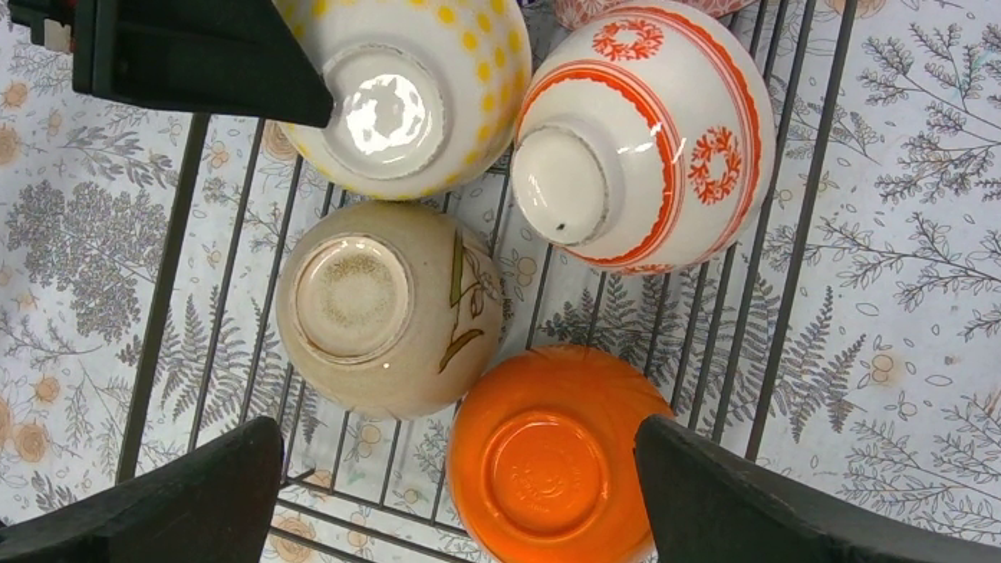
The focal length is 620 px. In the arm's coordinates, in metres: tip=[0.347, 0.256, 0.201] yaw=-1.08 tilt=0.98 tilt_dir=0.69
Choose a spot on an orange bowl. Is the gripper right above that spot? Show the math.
Orange bowl: at (550, 468)
Spot straight below the gripper: (537, 416)
Error right in the image: about 0.005 m
Error up in the image: about -0.022 m
Image right, in the arm's axes = (cos(yaw), sin(yaw)) = (cos(-1.08), sin(-1.08)) = (0.471, -0.882)
Image up, in the arm's axes = (-sin(yaw), cos(yaw)) = (0.882, 0.471)
Move = error right * image right + error up * image up = 0.005 * (0.471, -0.882) + (-0.022) * (0.882, 0.471) = (-0.017, -0.015) m
New position = tip + move = (0.347, 0.256) + (-0.017, -0.015) = (0.330, 0.241) m
Length of the move = sqrt((-0.017)^2 + (-0.015)^2) = 0.023 m
Lined up (within 0.02 m)? 0.023 >= 0.02, so no
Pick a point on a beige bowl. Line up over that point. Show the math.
Beige bowl: at (385, 309)
Spot straight below the gripper: (537, 416)
Error right in the image: about -0.065 m
Error up in the image: about 0.046 m
Image right, in the arm's axes = (cos(yaw), sin(yaw)) = (cos(-1.08), sin(-1.08)) = (0.471, -0.882)
Image up, in the arm's axes = (-sin(yaw), cos(yaw)) = (0.882, 0.471)
Move = error right * image right + error up * image up = -0.065 * (0.471, -0.882) + 0.046 * (0.882, 0.471) = (0.010, 0.079) m
New position = tip + move = (0.347, 0.256) + (0.010, 0.079) = (0.357, 0.335) m
Length of the move = sqrt(0.010^2 + 0.079^2) = 0.080 m
Lined up to begin with (within 0.02 m)? 0.080 >= 0.02, so no
